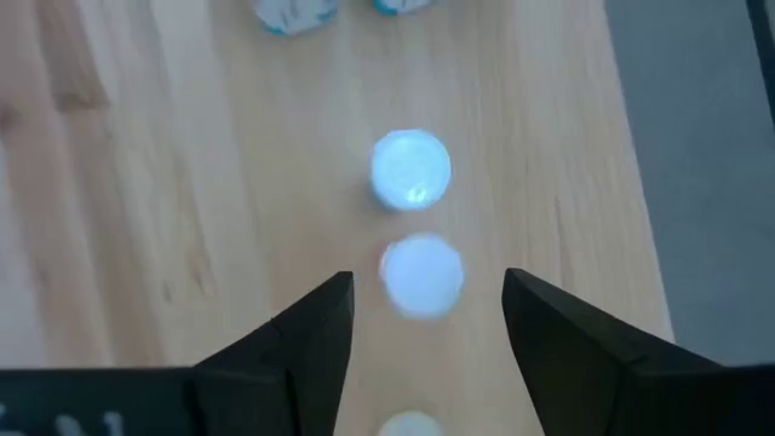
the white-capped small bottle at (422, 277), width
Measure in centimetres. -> 2.8 centimetres
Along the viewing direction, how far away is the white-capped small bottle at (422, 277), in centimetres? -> 12.9 centimetres
